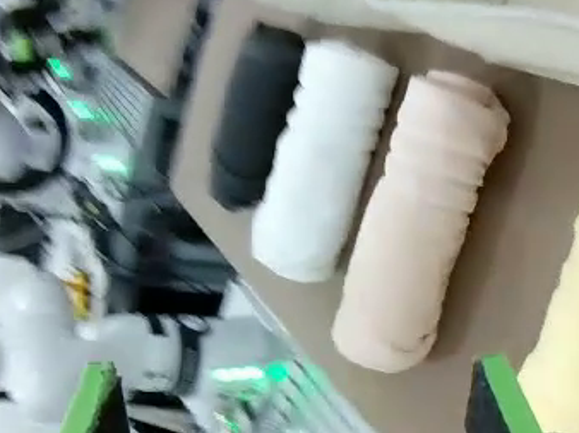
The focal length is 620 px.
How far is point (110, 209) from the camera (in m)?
1.942
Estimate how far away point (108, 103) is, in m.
2.456
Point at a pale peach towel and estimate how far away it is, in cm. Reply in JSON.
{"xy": [453, 122], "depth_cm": 39.1}
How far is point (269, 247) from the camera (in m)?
0.540
